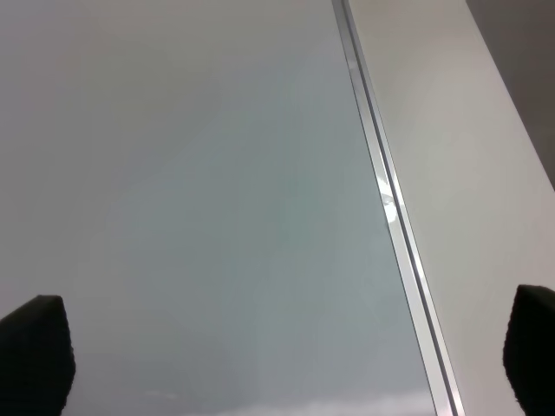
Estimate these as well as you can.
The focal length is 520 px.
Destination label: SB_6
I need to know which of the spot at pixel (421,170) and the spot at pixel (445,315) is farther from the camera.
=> The spot at pixel (421,170)
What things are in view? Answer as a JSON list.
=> ["smooth grey panel", "shiny metallic strip", "pale surface", "two black gripper tips"]
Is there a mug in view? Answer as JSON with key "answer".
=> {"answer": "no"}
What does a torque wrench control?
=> How tightly a fastener is turned
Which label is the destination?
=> The destination label is SB_6.
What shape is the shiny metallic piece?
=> A long, straight strip
